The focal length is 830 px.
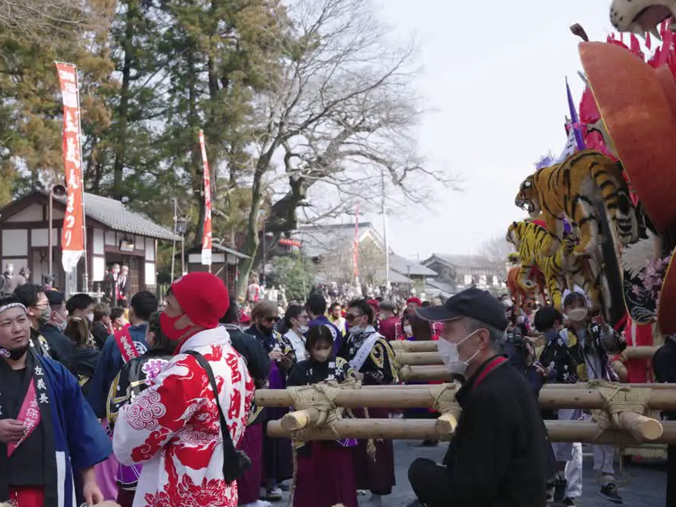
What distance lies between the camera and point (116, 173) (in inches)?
1275

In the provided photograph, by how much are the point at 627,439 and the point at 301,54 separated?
27172mm

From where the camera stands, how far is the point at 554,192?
9.36 meters

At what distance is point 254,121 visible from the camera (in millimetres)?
31002

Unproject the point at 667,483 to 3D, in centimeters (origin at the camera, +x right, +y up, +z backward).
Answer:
(237, -166, -616)

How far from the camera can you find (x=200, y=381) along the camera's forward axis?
11.5ft

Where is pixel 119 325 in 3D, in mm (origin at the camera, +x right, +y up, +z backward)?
(-2618, -866, -9808)

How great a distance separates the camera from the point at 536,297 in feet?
51.3

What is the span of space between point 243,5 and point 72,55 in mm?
8539

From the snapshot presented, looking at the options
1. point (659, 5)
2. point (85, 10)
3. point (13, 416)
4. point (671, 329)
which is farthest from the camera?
point (85, 10)

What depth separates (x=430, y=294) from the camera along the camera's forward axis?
57974mm

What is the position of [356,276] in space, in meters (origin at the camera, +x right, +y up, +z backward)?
(1.04, -1.30, -47.51)

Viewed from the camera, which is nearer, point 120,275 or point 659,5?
point 659,5

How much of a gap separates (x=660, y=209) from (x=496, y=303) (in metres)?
4.49

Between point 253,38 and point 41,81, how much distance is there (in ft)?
30.8

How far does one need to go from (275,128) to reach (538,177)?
74.8ft

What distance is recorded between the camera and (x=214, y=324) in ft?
12.3

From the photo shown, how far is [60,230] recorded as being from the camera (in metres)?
26.5

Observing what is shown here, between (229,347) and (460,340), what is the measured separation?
3.74 ft

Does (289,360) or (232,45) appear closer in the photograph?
(289,360)

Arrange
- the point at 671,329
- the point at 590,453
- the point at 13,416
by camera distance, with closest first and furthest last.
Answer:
the point at 13,416 → the point at 671,329 → the point at 590,453

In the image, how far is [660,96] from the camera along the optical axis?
693 centimetres

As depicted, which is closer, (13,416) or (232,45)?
(13,416)
